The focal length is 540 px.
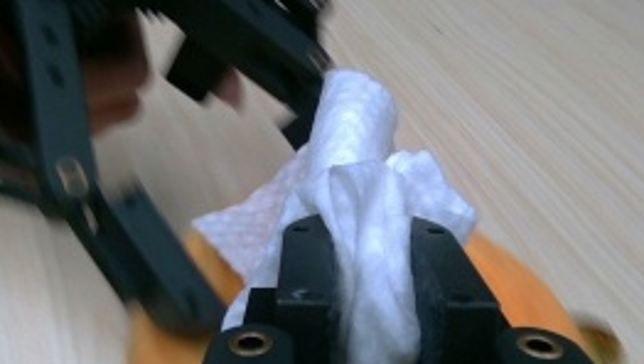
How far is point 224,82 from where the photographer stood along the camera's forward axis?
0.189m

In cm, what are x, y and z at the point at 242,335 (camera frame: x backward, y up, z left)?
(-6.7, -2.0, 1.0)

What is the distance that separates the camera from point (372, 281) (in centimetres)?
7.7

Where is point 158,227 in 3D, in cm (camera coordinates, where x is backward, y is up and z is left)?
(-11.4, -1.0, 3.5)

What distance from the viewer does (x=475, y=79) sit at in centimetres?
36.0

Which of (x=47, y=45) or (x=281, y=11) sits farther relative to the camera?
(x=281, y=11)

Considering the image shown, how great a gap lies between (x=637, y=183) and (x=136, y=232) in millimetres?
297

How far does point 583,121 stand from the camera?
34.4cm

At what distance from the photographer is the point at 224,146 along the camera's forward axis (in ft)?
0.941

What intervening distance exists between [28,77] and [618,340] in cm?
24.7

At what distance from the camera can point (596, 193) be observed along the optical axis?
0.300m

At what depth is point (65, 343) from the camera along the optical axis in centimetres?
20.0

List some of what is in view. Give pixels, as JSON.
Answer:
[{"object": "white wipe", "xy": [367, 229]}]

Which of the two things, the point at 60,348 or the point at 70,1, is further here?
the point at 60,348

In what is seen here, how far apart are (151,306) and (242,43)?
0.083 meters

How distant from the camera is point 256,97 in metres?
0.317

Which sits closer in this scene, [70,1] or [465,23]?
[70,1]

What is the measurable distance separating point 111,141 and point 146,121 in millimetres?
22
